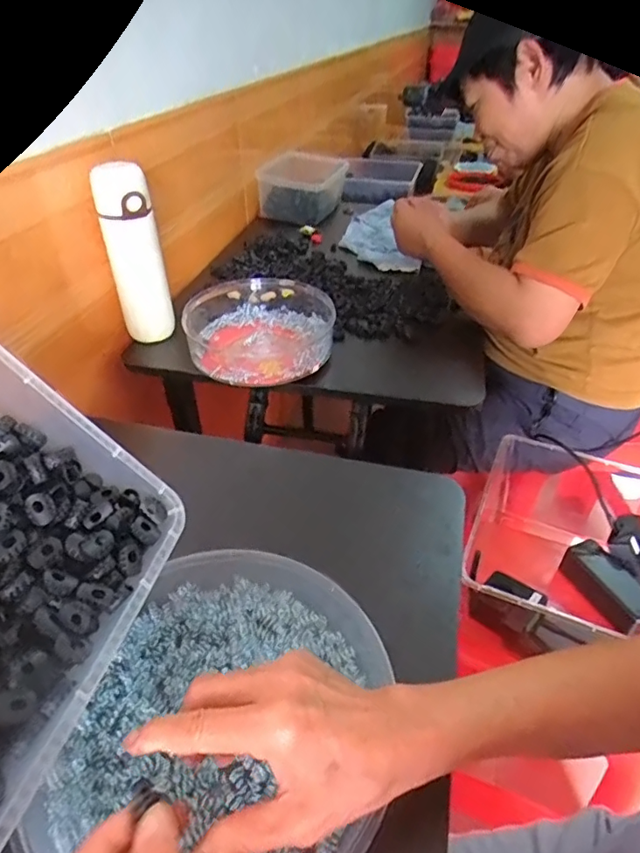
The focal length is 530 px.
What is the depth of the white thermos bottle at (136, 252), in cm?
70.2
